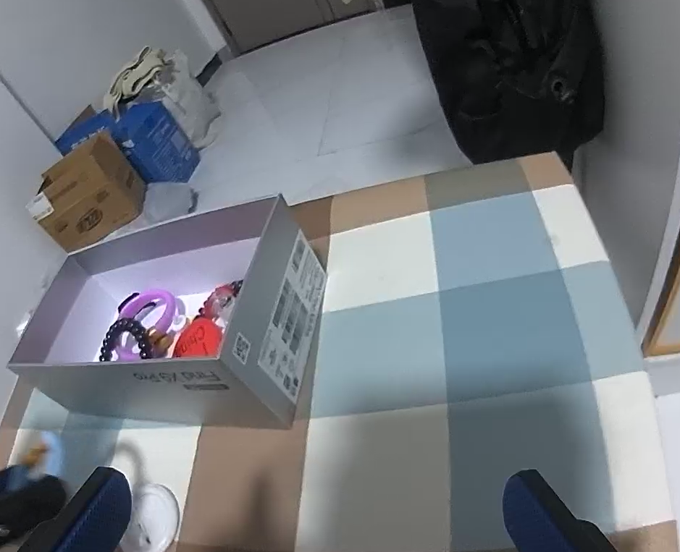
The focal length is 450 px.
**Question:** Can you measure pixel (x=551, y=368) to pixel (x=269, y=320)?
A) 12.3 centimeters
B) 4.4 centimeters
C) 7.3 centimeters
**Answer:** A

**Question:** Can you measure pixel (x=630, y=129) to pixel (x=165, y=388)?
A) 15.6 centimeters
B) 41.8 centimeters
C) 25.6 centimeters
D) 68.4 centimeters
**Answer:** B

**Question:** Can you measure pixel (x=630, y=197) to pixel (x=52, y=155)?
A) 214.3 centimeters
B) 143.6 centimeters
**Answer:** B

**Question:** What depth does the camera see pixel (x=165, y=388) at?
A) 18.4 centimeters
B) 31.2 centimeters
C) 10.9 centimeters
**Answer:** A

**Question:** How far does pixel (x=630, y=197) lie from the point of view of this shot?
A) 53.7 centimeters
B) 37.2 centimeters
**Answer:** B

